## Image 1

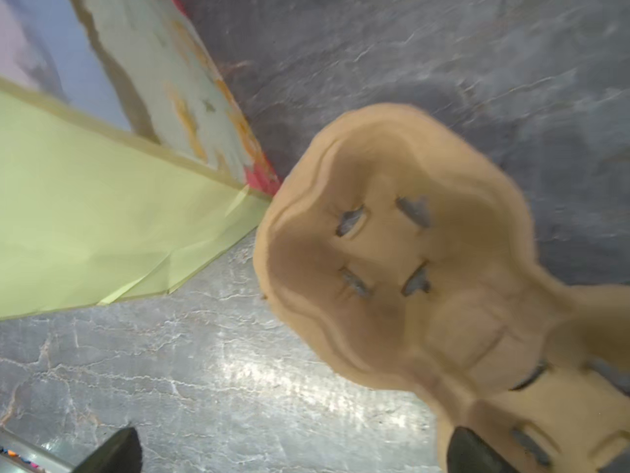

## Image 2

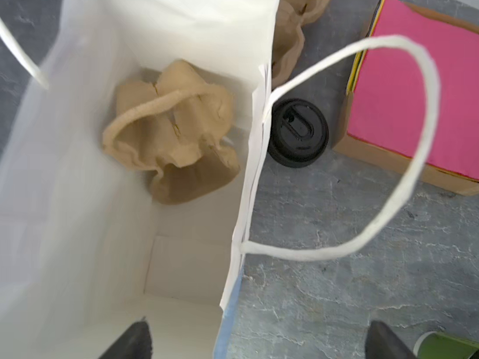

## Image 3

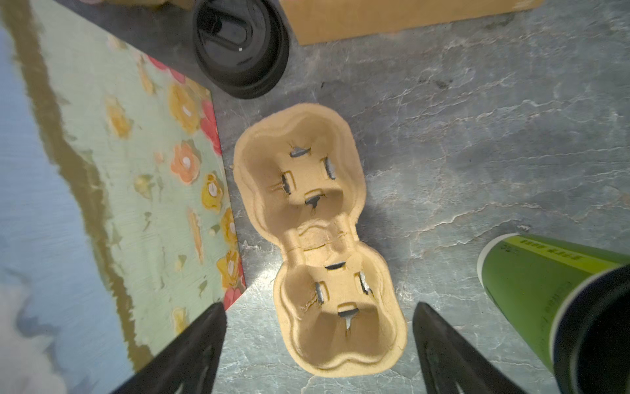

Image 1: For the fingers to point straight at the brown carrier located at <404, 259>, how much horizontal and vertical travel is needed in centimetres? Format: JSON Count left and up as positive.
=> {"left_cm": -6.3, "up_cm": 0.5}
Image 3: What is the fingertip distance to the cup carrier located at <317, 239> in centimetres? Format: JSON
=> {"result_cm": 9.0}
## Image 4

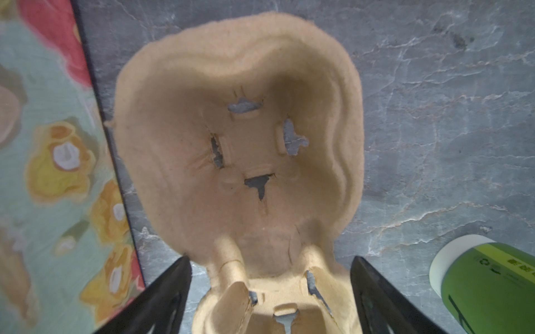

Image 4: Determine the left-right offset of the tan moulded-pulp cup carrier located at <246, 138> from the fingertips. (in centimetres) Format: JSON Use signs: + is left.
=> {"left_cm": 1.4}
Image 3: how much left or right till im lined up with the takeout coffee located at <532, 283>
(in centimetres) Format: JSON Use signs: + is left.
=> {"left_cm": -13.4}
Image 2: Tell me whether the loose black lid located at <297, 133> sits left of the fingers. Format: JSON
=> {"result": false}
